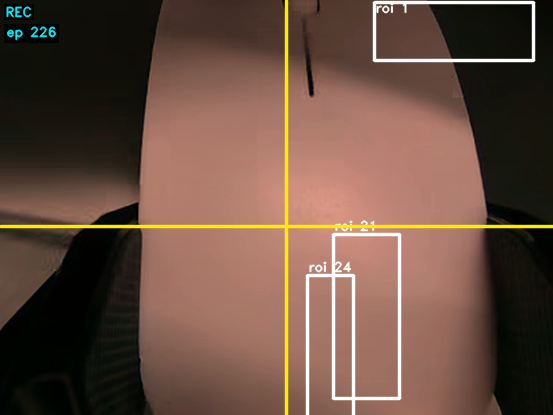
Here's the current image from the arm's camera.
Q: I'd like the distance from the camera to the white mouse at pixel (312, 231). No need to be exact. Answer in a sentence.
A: The camera is separated from the white mouse at pixel (312, 231) by 0.08 metres.
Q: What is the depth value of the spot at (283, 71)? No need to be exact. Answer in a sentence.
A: The spot at (283, 71) appears at a camera distance of 0.09 metres.
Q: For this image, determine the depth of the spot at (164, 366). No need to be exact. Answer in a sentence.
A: The camera depth at the spot at (164, 366) is 0.08 metres.
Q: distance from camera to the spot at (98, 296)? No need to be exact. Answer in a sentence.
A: The depth of the spot at (98, 296) is 0.07 metres.
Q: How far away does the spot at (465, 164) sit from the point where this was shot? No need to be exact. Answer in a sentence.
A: From where the picture was taken, the spot at (465, 164) is about 0.09 metres away.
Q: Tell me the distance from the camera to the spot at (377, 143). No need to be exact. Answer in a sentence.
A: Looking through the camera, the spot at (377, 143) is about 0.09 metres away.
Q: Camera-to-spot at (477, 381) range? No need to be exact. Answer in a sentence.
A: The spot at (477, 381) lies at roughly 0.08 metres from the camera.
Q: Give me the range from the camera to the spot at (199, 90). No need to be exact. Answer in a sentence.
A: In camera coordinates, the spot at (199, 90) has a depth of 0.09 metres.
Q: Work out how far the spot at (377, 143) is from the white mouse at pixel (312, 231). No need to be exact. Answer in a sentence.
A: Between the spot at (377, 143) and the white mouse at pixel (312, 231), the distance is 0.02 metres.
